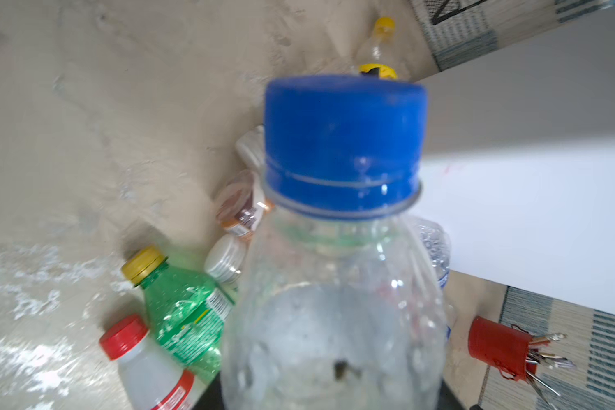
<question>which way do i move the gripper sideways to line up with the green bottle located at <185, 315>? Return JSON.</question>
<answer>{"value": "left"}</answer>
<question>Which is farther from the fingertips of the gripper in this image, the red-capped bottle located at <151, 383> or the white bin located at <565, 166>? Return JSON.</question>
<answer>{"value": "white bin"}</answer>
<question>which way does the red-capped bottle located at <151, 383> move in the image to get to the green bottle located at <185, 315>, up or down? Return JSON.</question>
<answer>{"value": "up"}</answer>
